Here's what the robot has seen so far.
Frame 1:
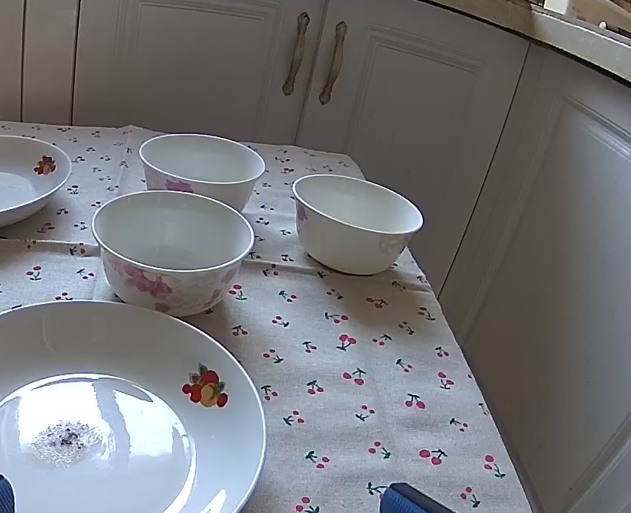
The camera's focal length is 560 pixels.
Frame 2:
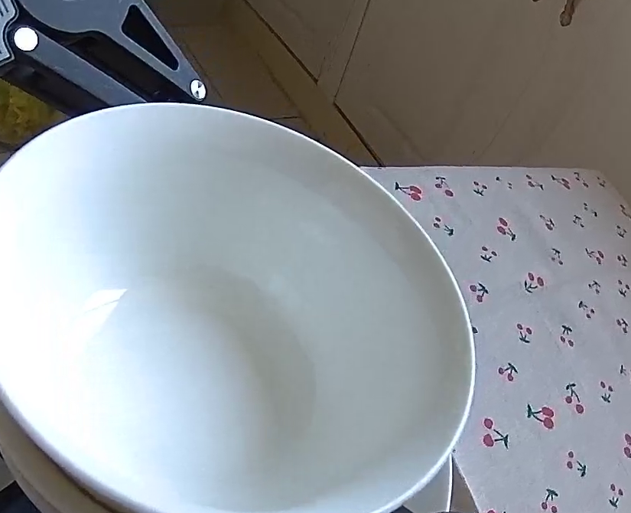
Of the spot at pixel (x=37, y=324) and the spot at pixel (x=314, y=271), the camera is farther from the spot at pixel (x=314, y=271).
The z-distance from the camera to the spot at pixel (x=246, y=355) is 14 cm.
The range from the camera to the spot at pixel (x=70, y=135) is 12 cm.
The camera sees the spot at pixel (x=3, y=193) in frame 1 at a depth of 46 cm.
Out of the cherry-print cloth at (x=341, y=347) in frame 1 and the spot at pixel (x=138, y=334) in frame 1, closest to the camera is the spot at pixel (x=138, y=334) in frame 1.
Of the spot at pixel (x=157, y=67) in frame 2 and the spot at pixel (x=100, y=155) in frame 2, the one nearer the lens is the spot at pixel (x=100, y=155) in frame 2.
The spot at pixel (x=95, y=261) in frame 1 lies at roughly 41 cm from the camera.
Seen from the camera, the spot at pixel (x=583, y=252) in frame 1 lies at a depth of 80 cm.
